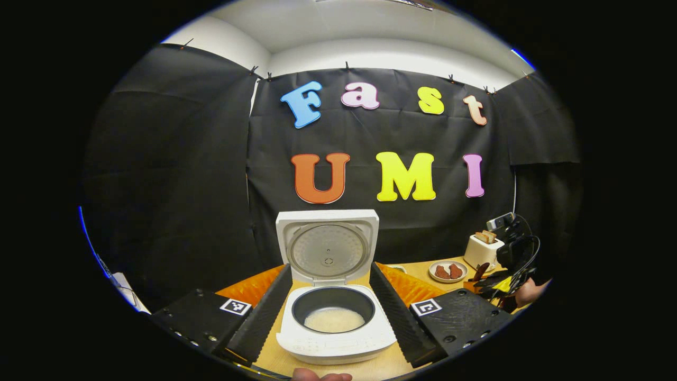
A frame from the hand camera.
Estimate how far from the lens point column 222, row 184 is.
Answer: 68.2 cm
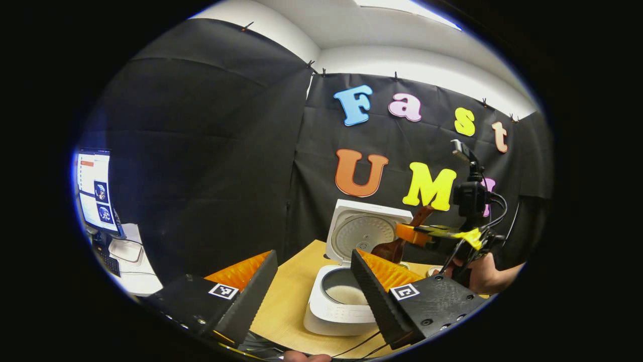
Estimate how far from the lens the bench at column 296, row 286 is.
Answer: 43.3 cm
